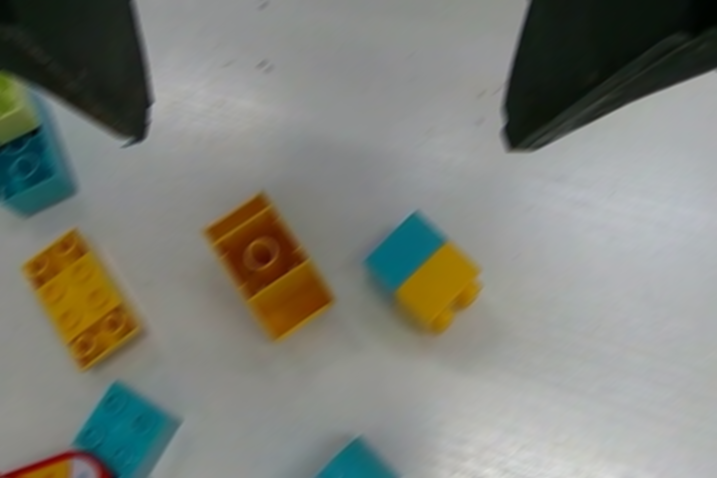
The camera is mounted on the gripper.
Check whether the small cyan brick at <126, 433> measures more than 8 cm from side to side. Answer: no
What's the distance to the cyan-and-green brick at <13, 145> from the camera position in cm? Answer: Roughly 34.0 cm from the viewpoint.
